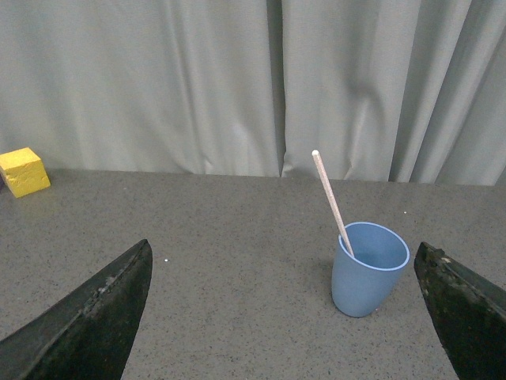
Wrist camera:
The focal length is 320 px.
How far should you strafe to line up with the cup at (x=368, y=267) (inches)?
right: 4.3

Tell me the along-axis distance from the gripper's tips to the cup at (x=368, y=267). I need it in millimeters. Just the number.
164

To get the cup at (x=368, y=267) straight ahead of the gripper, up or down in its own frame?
down

